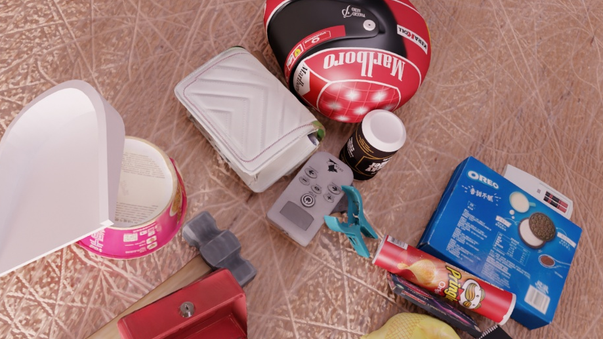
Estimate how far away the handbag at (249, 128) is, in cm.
90.6
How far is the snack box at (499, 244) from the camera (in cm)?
99.7
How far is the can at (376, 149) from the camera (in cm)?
95.0
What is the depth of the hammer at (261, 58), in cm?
97.1
